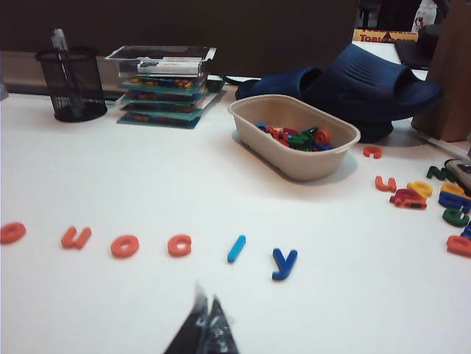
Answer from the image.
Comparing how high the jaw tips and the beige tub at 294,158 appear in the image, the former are lower.
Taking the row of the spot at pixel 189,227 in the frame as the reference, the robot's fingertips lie below it.
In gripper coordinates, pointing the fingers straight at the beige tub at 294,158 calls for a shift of 6.6 centimeters to the right and 10.1 centimeters down.
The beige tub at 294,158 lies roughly 30.0 centimeters from the fingertips.
